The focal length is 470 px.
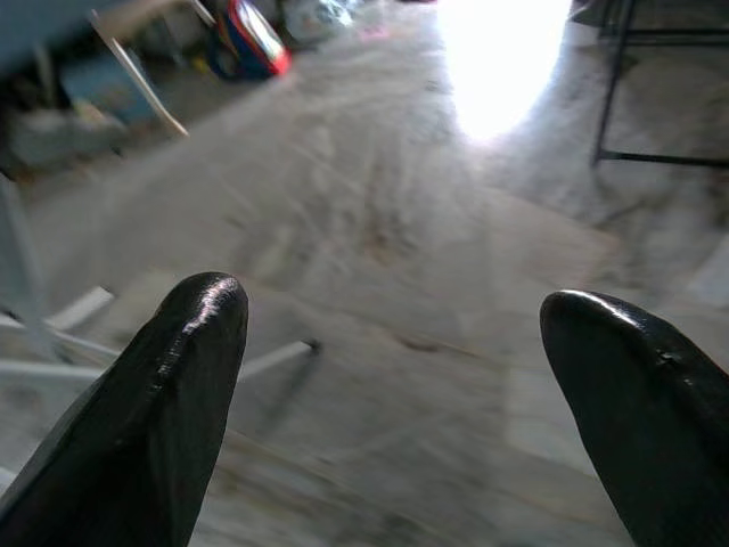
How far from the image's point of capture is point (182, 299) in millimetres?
83

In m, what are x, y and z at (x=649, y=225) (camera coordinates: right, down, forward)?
(0.622, -0.107, 1.019)

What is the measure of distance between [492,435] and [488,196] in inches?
23.66

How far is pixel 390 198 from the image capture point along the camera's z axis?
1.199m

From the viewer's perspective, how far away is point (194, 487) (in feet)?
0.236

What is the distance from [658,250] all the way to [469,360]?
0.484m

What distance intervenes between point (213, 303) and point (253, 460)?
81.1cm

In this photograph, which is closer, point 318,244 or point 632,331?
point 632,331

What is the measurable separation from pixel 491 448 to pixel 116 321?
0.834 meters

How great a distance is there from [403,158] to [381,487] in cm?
87.7

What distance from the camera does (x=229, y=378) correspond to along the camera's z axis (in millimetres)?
89

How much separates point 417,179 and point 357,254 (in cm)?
30.9

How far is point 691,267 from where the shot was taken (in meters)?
0.930

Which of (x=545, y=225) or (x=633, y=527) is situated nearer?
(x=633, y=527)

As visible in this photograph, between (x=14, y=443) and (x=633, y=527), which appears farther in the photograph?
(x=14, y=443)

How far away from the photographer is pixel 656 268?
938 mm

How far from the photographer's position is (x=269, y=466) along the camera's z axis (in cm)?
79.8

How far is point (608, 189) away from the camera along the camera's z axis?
1.118 metres

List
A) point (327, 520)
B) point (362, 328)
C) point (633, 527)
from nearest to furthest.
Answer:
point (633, 527) → point (327, 520) → point (362, 328)

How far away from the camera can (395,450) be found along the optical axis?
31.47 inches

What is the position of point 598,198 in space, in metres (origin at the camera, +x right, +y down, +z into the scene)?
(0.549, -0.179, 1.100)

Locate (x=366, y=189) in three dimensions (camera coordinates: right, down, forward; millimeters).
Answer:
(-10, -224, 1237)

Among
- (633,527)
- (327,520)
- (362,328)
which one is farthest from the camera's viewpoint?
(362,328)
